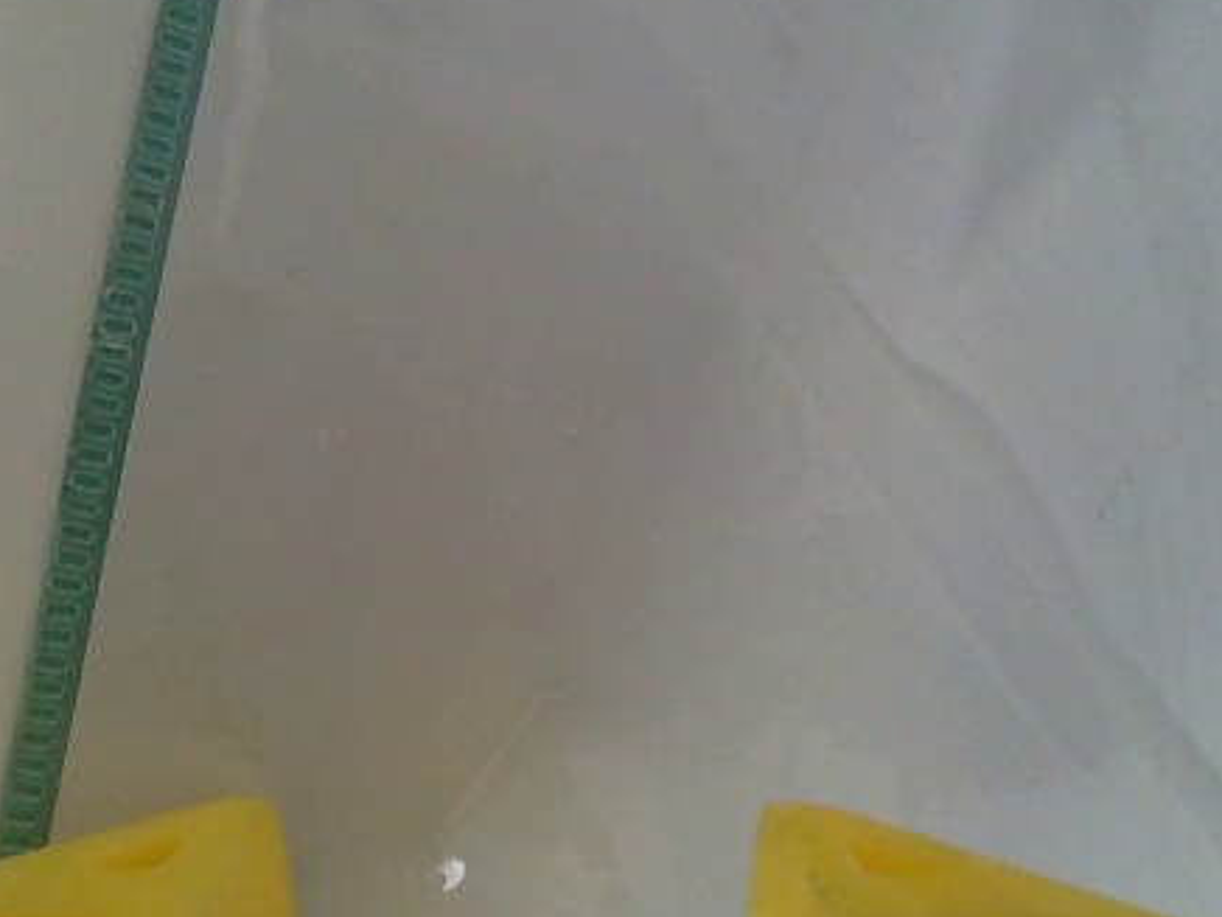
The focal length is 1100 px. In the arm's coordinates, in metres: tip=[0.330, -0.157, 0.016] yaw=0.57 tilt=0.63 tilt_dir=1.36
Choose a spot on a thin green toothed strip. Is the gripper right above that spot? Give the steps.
Thin green toothed strip: at (133, 323)
Where the gripper would land: (498, 841)
Error right in the picture ~ -0.030 m
Error up in the picture ~ 0.044 m
Picture right, in the arm's axes = (cos(yaw), sin(yaw)) = (cos(0.57), sin(0.57)) = (0.842, 0.540)
Picture up, in the arm's axes = (-sin(yaw), cos(yaw)) = (-0.540, 0.842)
Move = error right * picture right + error up * picture up = -0.030 * (0.842, 0.540) + 0.044 * (-0.540, 0.842) = (-0.049, 0.021) m
Target = tip + move = (0.330, -0.157) + (-0.049, 0.021) = (0.281, -0.136) m
Length of the move = sqrt((-0.049)**2 + 0.021**2) = 0.053 m
Lined up (within 0.02 m)? 0.053 >= 0.02, so no
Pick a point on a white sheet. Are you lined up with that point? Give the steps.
White sheet: at (539, 408)
Where the gripper would land: (498, 841)
Error right in the picture ~ 0.005 m
Error up in the picture ~ 0.038 m
Picture right, in the arm's axes = (cos(yaw), sin(yaw)) = (cos(0.57), sin(0.57)) = (0.842, 0.540)
Picture up, in the arm's axes = (-sin(yaw), cos(yaw)) = (-0.540, 0.842)
Move = error right * picture right + error up * picture up = 0.005 * (0.842, 0.540) + 0.038 * (-0.540, 0.842) = (-0.016, 0.035) m
Target = tip + move = (0.330, -0.157) + (-0.016, 0.035) = (0.314, -0.122) m
Length of the move = sqrt((-0.016)**2 + 0.035**2) = 0.038 m
Lined up (within 0.02 m)? 0.038 >= 0.02, so no
